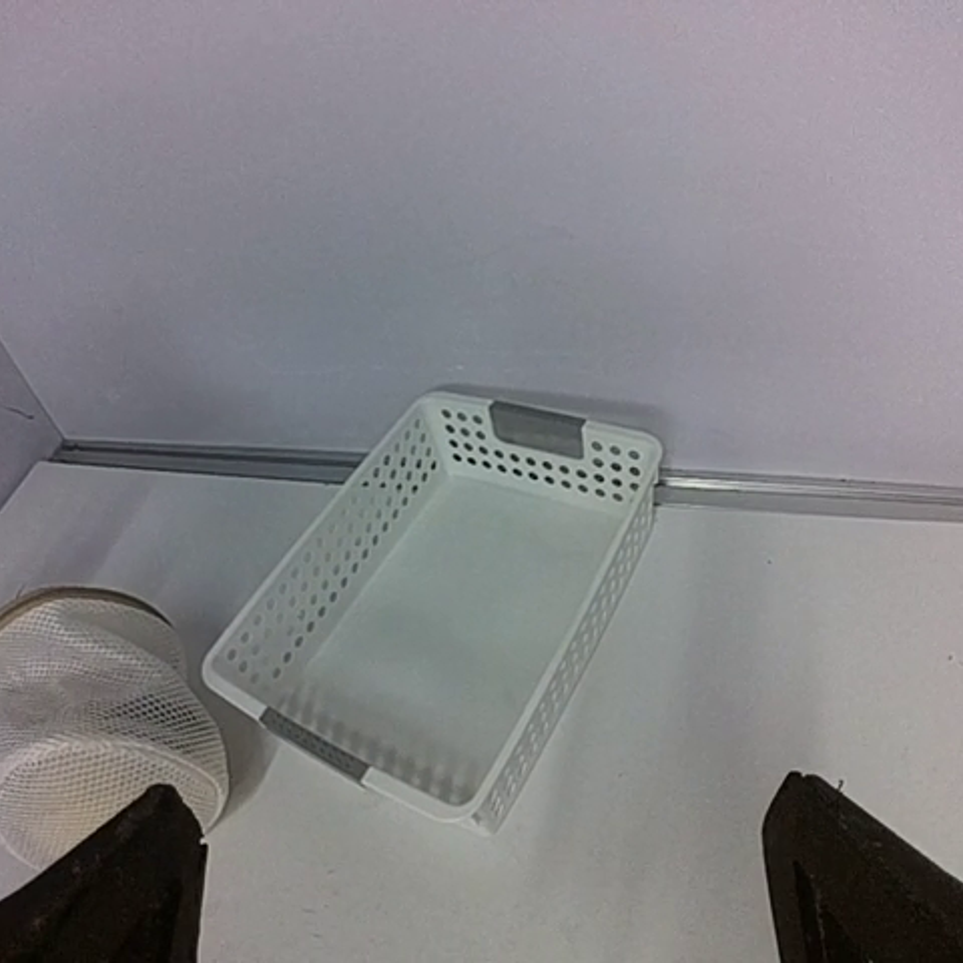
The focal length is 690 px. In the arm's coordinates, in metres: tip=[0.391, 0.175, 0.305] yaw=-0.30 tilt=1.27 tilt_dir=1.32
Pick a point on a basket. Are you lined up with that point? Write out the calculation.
Basket: at (414, 647)
Spot straight below the gripper: below the image
Error right in the image: about -0.110 m
Error up in the image: about 0.241 m
Image right, in the arm's axes = (cos(yaw), sin(yaw)) = (cos(-0.30), sin(-0.30)) = (0.955, -0.296)
Image up, in the arm's axes = (-sin(yaw), cos(yaw)) = (0.296, 0.955)
Move = error right * image right + error up * image up = -0.110 * (0.955, -0.296) + 0.241 * (0.296, 0.955) = (-0.034, 0.263) m
Goal = tip + move = (0.391, 0.175) + (-0.034, 0.263) = (0.357, 0.438) m
Length of the move = sqrt((-0.034)^2 + 0.263^2) = 0.265 m
Lined up (within 0.02 m)? 0.265 >= 0.02, so no
